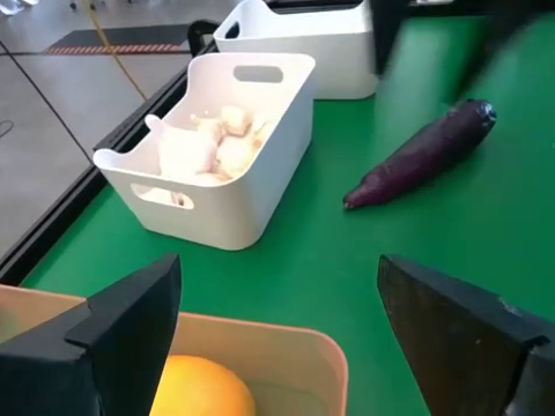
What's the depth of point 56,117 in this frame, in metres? Estimated at 2.379 m.
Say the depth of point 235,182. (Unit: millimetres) Depth: 257 mm.
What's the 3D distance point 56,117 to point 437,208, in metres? That's roughly 2.680 m.
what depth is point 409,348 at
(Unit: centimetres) That's 9.4 cm.
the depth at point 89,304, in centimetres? It's 7.1 cm away.
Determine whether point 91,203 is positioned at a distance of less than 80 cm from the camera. yes
